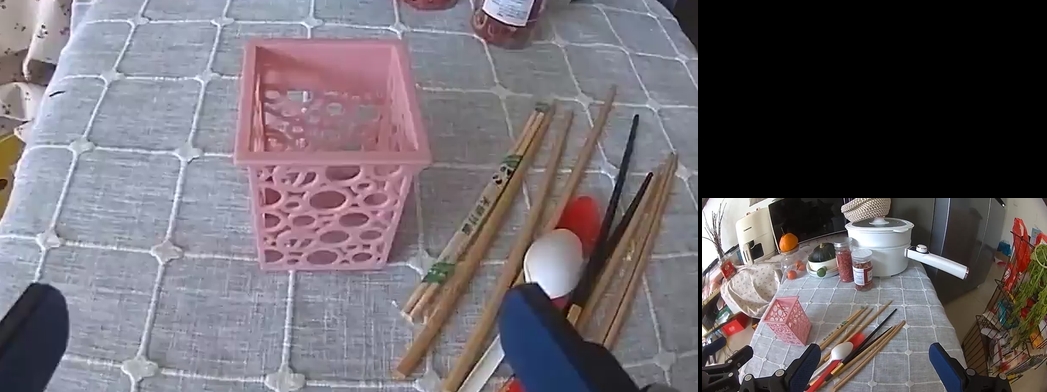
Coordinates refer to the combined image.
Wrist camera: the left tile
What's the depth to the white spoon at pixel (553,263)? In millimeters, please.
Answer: 253 mm.
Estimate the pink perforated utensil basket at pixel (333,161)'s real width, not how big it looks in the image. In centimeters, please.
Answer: 7.6 cm.
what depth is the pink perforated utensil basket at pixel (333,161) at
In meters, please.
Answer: 0.203 m.
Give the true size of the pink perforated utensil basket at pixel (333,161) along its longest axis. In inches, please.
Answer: 4.7 in.
